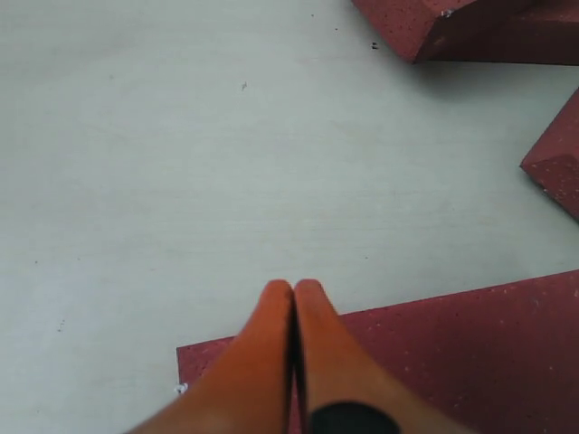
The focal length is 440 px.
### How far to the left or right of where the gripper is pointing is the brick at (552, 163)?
right 17.7 centimeters

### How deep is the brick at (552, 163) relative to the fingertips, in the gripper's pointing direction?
around 19.1 centimeters

